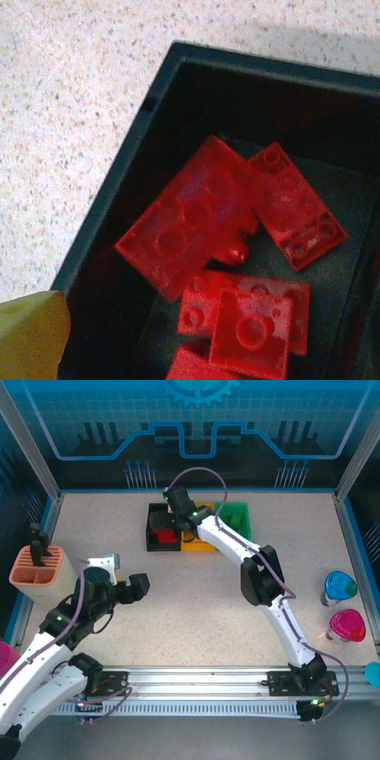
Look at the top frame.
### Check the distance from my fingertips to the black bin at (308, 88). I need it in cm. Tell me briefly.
Distance is 9.3 cm.

